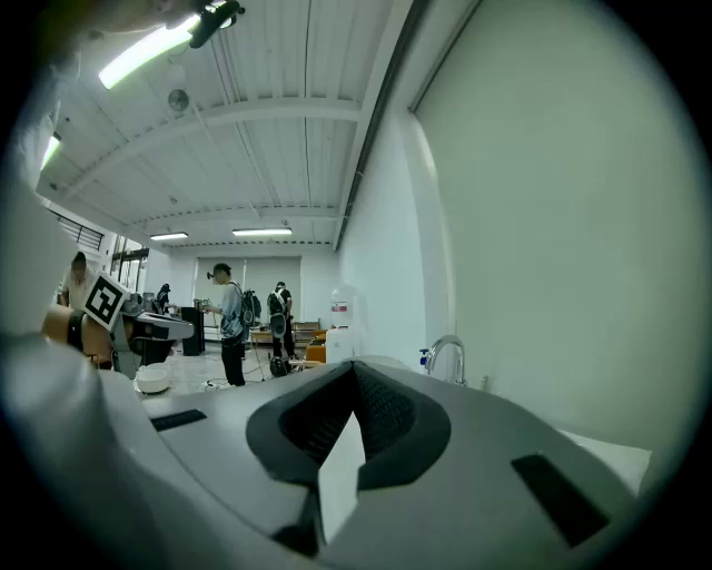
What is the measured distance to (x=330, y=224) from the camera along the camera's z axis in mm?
3400

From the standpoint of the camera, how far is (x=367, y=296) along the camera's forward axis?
164.7 centimetres

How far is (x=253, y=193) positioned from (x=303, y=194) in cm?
79.2

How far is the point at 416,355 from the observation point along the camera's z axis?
2.485ft

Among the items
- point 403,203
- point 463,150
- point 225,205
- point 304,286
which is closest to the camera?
point 463,150

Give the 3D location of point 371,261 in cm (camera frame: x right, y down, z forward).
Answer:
(13.9, -19.4, 156.7)

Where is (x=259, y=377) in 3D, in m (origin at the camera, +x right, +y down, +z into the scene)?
(-1.430, 1.430, 2.093)

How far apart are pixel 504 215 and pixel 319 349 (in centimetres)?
235.4

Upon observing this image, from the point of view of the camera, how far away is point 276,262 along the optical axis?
402.5 centimetres

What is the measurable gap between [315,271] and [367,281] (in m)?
2.708

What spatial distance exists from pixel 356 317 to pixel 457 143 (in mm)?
1775

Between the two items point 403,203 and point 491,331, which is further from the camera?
point 403,203

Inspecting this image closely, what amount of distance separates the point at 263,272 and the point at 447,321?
169.05 inches

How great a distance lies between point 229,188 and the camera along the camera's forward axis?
6.501 ft

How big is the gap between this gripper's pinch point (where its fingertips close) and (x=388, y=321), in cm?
106.4

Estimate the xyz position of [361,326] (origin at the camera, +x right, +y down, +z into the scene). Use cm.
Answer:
(5.5, 52.7, 191.9)

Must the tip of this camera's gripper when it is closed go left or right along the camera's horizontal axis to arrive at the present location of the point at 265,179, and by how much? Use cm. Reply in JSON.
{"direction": "left", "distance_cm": 126.0}

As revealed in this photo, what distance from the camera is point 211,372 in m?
2.004

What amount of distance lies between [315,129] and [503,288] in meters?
2.013

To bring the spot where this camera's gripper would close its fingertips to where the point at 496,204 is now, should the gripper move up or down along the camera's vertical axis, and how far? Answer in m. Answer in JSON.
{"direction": "up", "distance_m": 0.335}

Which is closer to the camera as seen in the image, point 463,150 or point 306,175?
point 463,150

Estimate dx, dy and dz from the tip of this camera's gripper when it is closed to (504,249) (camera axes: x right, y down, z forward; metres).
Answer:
(0.517, -0.162, 0.356)

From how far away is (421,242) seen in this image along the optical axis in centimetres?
75.0

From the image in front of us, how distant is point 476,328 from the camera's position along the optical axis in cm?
57.6

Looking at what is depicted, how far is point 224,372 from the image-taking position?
2092 millimetres

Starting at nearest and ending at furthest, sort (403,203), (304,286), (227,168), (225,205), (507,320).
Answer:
(507,320)
(403,203)
(227,168)
(225,205)
(304,286)

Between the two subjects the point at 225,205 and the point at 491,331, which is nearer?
the point at 491,331
